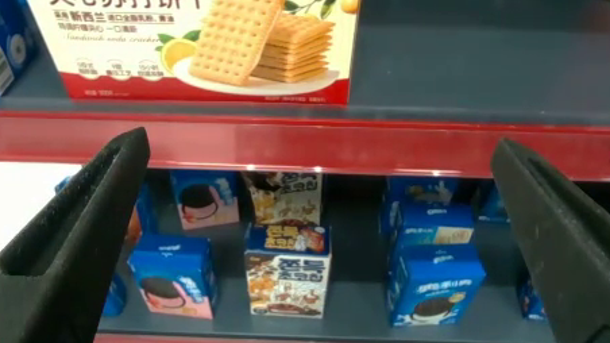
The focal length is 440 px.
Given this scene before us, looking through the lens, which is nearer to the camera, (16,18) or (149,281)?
(16,18)

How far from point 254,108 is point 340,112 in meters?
0.06

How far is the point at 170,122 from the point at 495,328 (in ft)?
1.95

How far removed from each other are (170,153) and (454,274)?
0.41m

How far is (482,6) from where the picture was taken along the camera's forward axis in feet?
1.46

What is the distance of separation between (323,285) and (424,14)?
365mm

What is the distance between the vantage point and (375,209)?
80.4 cm

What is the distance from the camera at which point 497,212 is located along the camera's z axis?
2.587 feet

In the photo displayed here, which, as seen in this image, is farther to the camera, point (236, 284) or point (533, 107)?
point (236, 284)

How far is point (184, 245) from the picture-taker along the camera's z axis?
1.998 ft

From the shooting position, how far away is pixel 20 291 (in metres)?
0.08

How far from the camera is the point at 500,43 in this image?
0.40m

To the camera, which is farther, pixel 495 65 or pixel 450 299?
pixel 450 299

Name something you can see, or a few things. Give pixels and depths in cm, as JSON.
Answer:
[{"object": "cracker box", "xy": [184, 12], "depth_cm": 27.2}]

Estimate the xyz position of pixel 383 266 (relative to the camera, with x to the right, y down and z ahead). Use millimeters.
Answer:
(130, 157, 732)

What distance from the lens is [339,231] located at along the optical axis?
30.34 inches

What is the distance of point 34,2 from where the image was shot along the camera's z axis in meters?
0.28

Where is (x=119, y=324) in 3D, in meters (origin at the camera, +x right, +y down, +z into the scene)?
(-0.285, 0.236, 0.659)
